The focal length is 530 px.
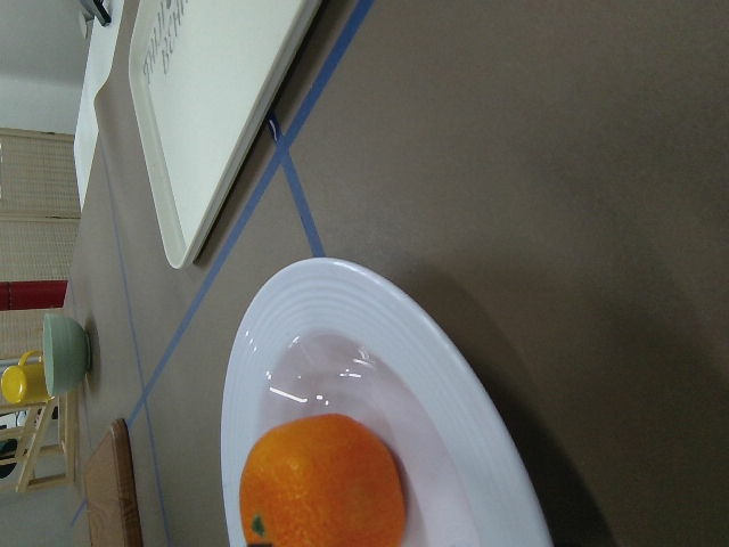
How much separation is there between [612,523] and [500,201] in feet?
0.343

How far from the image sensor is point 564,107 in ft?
0.526

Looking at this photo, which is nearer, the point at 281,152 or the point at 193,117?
the point at 281,152

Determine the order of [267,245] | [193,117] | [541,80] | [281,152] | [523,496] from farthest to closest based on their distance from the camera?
1. [193,117]
2. [267,245]
3. [281,152]
4. [541,80]
5. [523,496]

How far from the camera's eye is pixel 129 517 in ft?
2.079

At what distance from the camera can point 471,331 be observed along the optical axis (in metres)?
0.193

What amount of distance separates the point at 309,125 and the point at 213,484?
29.7cm

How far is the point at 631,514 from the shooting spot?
5.81 inches

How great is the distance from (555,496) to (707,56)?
13.2 cm

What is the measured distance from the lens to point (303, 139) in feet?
0.935

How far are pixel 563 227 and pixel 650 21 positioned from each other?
0.195 feet

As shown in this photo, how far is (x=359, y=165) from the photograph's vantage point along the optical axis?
24.5 cm

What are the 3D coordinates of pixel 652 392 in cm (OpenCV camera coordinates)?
(7.7, 3.3, 14.2)

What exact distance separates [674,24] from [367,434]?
0.560 ft

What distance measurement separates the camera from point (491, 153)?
183mm

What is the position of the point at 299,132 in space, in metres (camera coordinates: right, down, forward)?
(-0.037, -0.076, 0.289)

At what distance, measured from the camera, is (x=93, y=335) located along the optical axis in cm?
81.8

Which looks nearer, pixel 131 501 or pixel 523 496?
pixel 523 496

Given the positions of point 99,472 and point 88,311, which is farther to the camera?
point 88,311

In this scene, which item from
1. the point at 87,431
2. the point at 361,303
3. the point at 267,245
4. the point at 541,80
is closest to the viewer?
the point at 541,80

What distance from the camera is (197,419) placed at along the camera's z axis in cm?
44.3

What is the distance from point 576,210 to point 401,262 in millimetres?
83

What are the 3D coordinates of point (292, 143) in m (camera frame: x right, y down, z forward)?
(-0.041, -0.072, 0.295)
